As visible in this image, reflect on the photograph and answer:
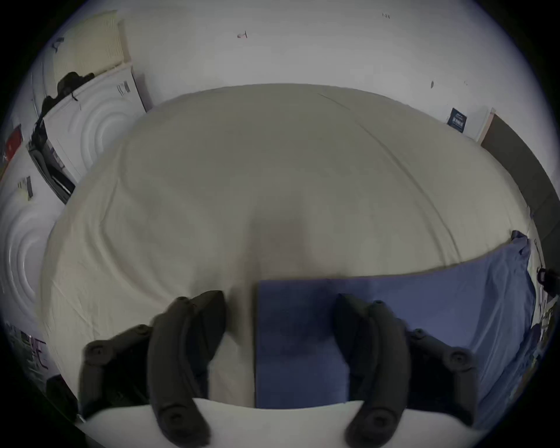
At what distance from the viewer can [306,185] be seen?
170mm

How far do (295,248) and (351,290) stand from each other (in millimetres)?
57

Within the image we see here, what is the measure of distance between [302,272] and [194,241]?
99 mm

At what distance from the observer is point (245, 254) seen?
0.131m

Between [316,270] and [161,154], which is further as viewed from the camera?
[161,154]

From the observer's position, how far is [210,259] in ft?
0.423

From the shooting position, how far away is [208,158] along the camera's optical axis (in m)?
0.205

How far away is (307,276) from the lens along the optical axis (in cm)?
12.1

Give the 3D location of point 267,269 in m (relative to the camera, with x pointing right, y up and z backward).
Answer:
(-0.010, -0.034, -0.124)

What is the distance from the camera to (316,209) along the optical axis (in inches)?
6.03

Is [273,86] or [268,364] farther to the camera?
[273,86]

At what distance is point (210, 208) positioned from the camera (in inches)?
6.16

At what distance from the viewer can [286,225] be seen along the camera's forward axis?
0.475 ft

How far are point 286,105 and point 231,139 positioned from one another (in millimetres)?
194

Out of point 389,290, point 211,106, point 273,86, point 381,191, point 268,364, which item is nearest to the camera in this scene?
point 268,364

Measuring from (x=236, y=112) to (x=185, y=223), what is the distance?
0.978 ft

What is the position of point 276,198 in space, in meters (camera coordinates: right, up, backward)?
(-0.004, 0.026, -0.161)

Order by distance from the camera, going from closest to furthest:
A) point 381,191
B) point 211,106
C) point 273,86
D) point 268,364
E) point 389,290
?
point 268,364
point 389,290
point 381,191
point 211,106
point 273,86

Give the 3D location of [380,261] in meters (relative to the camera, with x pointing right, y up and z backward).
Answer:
(0.086, -0.032, -0.124)

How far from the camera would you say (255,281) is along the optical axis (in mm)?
119

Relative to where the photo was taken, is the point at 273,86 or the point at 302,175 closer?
the point at 302,175

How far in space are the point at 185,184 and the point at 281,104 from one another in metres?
0.301

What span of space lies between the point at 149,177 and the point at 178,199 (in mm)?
100
